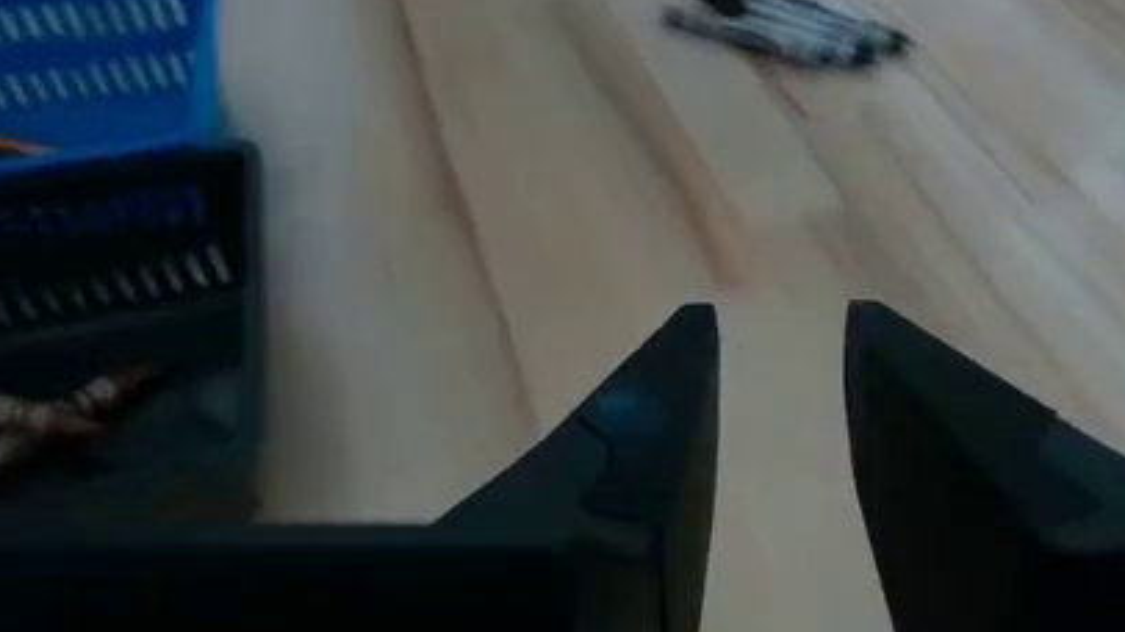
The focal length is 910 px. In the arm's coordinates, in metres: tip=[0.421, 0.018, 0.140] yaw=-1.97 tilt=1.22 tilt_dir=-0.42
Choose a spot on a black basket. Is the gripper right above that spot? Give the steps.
Black basket: pixel (29, 281)
Spot straight below the gripper: below the picture
Gap right in the picture ≈ -0.202 m
Gap up in the picture ≈ 0.112 m
Picture right, in the arm's axes = (cos(yaw), sin(yaw)) = (cos(-1.97), sin(-1.97)) = (-0.389, -0.921)
Picture up, in the arm's axes = (-sin(yaw), cos(yaw)) = (0.921, -0.389)
Move = gap right × picture right + gap up × picture up = -0.202 × (-0.389, -0.921) + 0.112 × (0.921, -0.389) = (0.182, 0.142) m
New position = tip + move = (0.421, 0.018) + (0.182, 0.142) = (0.603, 0.160) m
Length of the move = √(0.182² + 0.142²) = 0.231 m
Lined up (within 0.02 m)? 0.231 ≥ 0.02, so no
